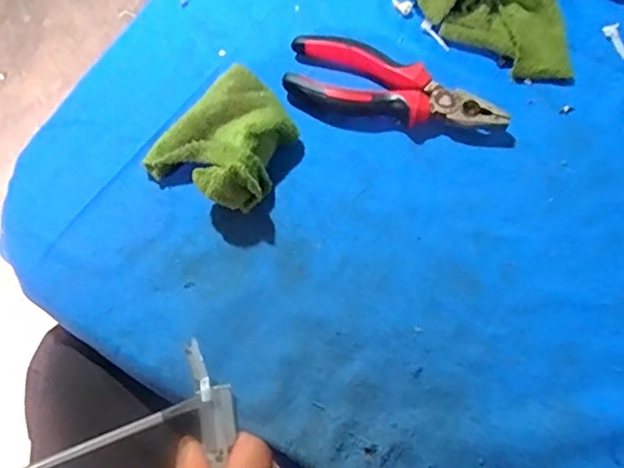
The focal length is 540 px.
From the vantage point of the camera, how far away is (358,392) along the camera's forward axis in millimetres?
325

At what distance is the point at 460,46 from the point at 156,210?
0.26 m

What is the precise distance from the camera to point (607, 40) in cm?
41.3

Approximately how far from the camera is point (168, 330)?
338mm

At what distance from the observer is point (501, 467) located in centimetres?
30.6

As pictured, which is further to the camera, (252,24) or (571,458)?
(252,24)

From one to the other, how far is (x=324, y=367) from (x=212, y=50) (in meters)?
0.25

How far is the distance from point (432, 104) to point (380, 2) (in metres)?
0.11

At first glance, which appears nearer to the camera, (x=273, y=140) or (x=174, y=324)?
(x=174, y=324)

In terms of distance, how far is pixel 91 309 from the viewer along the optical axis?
1.129 ft

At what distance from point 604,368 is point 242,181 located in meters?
0.25

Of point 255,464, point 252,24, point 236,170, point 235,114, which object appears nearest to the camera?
point 255,464

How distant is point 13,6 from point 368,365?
1.30m

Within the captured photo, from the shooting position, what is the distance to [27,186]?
38.0 cm

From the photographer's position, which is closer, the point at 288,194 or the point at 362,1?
the point at 288,194

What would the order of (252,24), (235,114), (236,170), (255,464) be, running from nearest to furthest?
1. (255,464)
2. (236,170)
3. (235,114)
4. (252,24)

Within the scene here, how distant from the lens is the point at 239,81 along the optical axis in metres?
0.37

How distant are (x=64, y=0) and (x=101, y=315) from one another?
1.16m

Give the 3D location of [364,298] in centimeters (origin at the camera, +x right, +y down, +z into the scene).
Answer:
(3.4, 4.1, 34.8)

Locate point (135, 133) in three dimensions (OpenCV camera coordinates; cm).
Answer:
(-12.7, -7.2, 39.0)

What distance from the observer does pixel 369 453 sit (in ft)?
1.01

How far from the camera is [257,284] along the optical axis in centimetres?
35.1

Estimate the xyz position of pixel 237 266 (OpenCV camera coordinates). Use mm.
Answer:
(-48, 21, 354)
